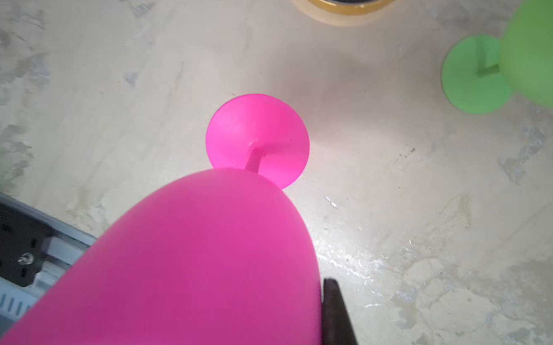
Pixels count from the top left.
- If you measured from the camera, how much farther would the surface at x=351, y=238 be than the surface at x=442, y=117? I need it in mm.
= 41
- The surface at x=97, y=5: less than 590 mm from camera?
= Yep.
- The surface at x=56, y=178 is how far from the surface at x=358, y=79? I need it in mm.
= 358
